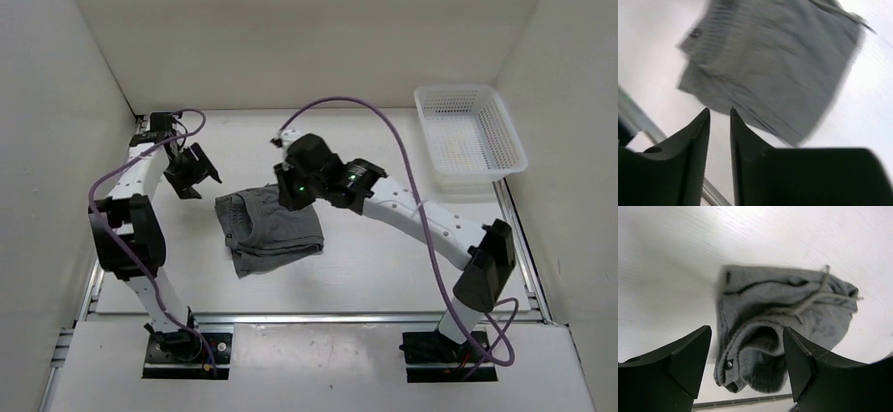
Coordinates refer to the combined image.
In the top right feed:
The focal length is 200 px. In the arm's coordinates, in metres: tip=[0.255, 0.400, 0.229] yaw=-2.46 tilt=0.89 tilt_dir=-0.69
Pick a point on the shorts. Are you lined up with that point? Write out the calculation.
Shorts: pixel (780, 50)
Where the gripper would land, going straight down: (753, 93)
Gap right in the image ≈ 0.043 m
Gap up in the image ≈ 0.072 m
Image right, in the arm's axes = (cos(yaw), sin(yaw)) = (cos(-2.46), sin(-2.46)) = (-0.777, -0.630)
Image up, in the arm's axes = (-sin(yaw), cos(yaw)) = (0.630, -0.777)
Move = gap right × image right + gap up × image up = 0.043 × (-0.777, -0.630) + 0.072 × (0.630, -0.777) = (0.012, -0.083) m
Target = tip + move = (0.255, 0.400) + (0.012, -0.083) = (0.267, 0.317) m
Distance to move = √(0.012² + (-0.083)²) = 0.084 m
Lined up (within 0.02 m)? 0.084 ≥ 0.02, so no
